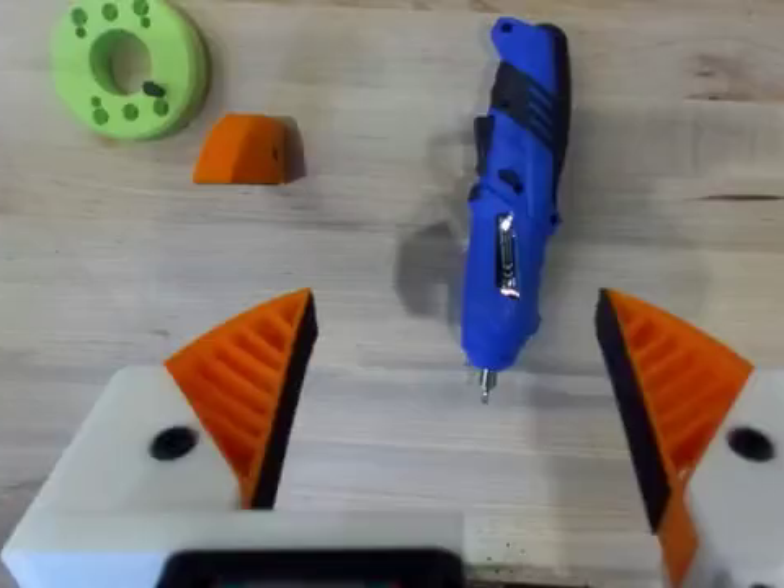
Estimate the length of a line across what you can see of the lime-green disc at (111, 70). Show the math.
Real span ≈ 9.0 cm
Opposite edges: (53, 70), (206, 70)
Span in the image = 206 - 53 = 153 px
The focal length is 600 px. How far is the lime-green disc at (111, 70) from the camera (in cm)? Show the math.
Depth = focal length × real span / span in the image = 600 × 9.0 / 153 = 35.3 cm
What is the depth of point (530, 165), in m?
0.336
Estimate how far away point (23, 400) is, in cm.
41.4
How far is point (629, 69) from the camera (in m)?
0.363
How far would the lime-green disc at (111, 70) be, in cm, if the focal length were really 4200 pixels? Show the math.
Depth = focal length × real span / span in the image = 4200 × 9.0 / 153 = 247.1 cm
